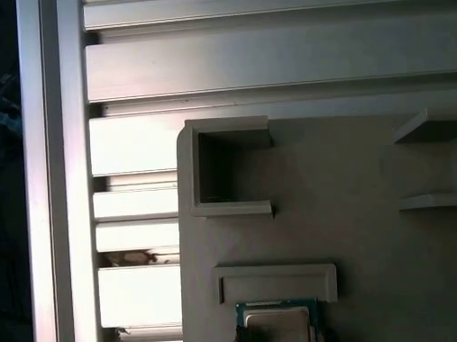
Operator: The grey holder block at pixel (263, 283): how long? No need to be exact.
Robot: The true length of the grey holder block at pixel (263, 283), not its pixel size, is 5 centimeters.
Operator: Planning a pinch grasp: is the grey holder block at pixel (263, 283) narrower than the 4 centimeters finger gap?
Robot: Yes
